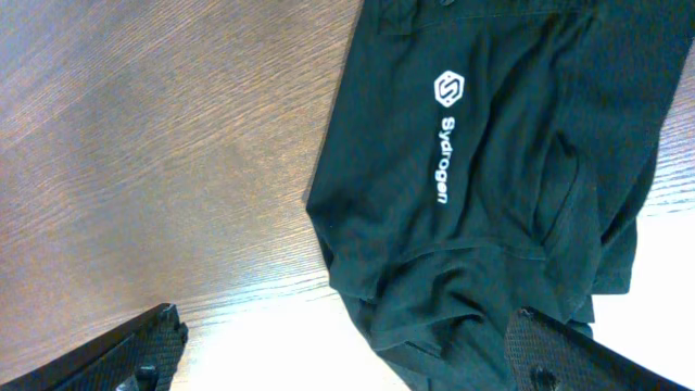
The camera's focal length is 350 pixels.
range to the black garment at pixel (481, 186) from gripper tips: 179 millimeters
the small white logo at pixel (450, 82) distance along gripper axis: 184 millimeters
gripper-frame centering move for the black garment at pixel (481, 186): 93 millimeters right / 24 millimeters down
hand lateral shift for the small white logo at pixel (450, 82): 72 millimeters right
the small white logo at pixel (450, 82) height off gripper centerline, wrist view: 41 millimeters up
